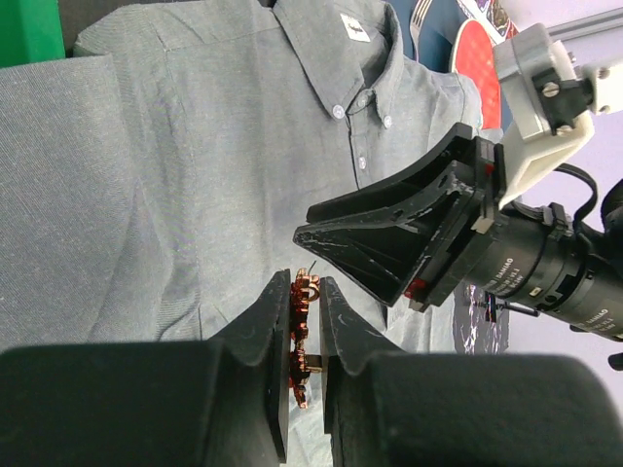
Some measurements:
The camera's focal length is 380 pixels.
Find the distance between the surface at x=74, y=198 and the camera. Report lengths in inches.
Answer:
5.3 in
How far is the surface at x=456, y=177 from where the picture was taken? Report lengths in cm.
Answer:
18.3 cm
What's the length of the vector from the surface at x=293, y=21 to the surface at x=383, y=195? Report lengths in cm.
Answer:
15.2 cm
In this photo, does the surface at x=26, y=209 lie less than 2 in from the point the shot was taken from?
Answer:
no
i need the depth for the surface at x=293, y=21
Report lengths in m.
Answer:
0.284 m
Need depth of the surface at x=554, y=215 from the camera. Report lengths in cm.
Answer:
21.6 cm
